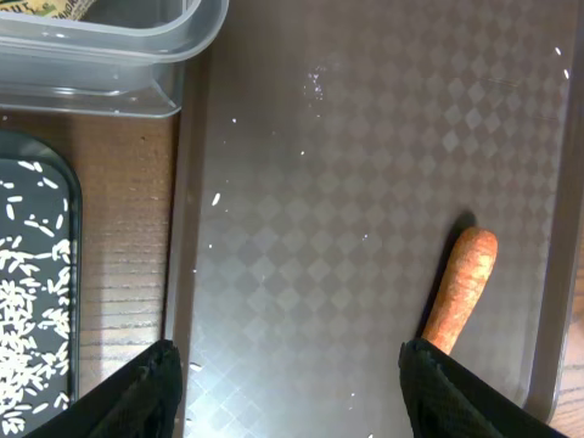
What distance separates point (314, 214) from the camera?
Roughly 23.5 centimetres from the viewpoint.

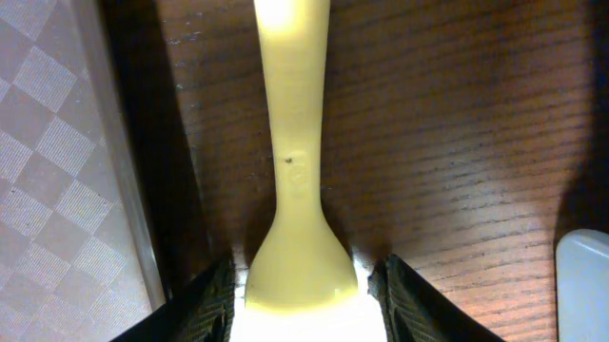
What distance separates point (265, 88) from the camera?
Roughly 8.2 centimetres from the viewpoint.

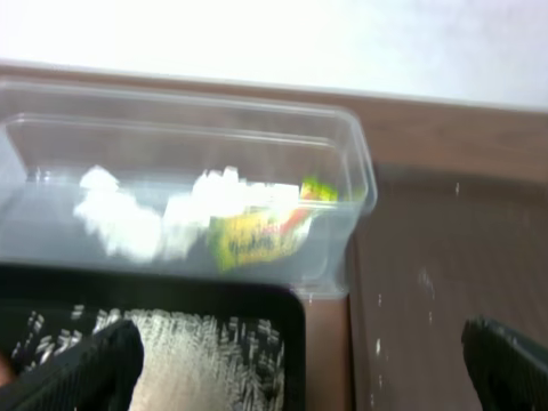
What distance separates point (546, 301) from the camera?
Roughly 31.4 centimetres from the viewpoint.

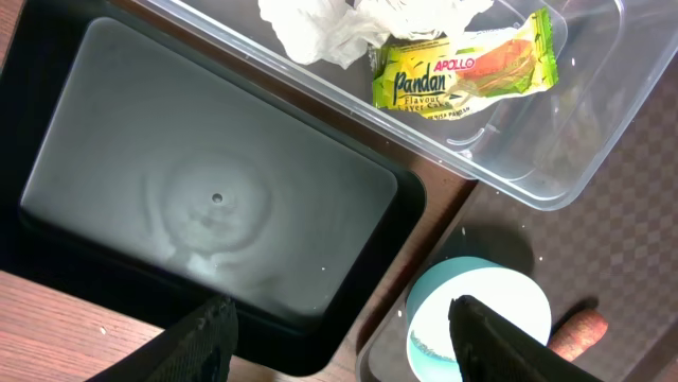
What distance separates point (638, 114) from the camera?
Roughly 29.0 centimetres from the viewpoint.

